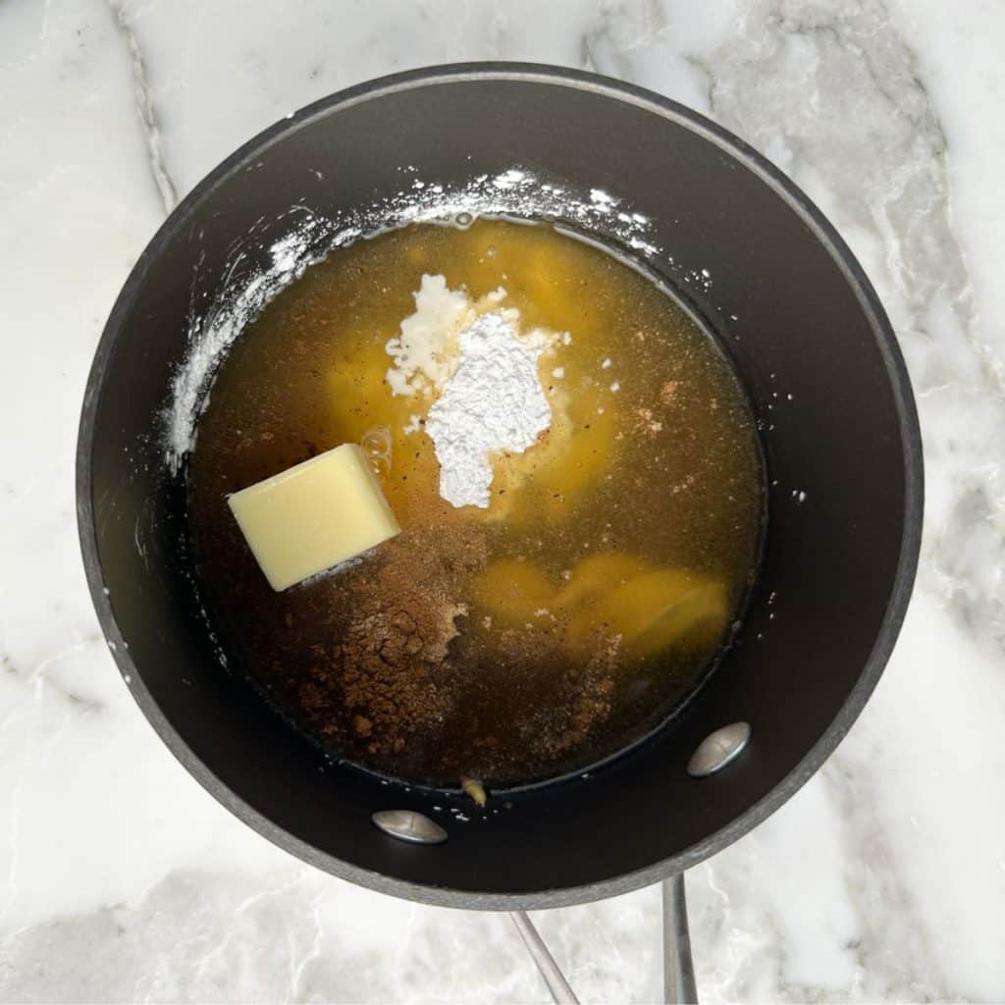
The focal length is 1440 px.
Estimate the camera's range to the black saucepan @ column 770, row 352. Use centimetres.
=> 39.9 centimetres or so.
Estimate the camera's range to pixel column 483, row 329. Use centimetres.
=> 39.9 centimetres or so.
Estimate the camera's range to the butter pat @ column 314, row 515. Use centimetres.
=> 37.7 centimetres or so.
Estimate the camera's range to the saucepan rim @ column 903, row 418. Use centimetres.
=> 34.5 centimetres or so.
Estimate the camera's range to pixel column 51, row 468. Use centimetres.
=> 39.0 centimetres or so.
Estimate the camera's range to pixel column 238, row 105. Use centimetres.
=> 39.0 centimetres or so.
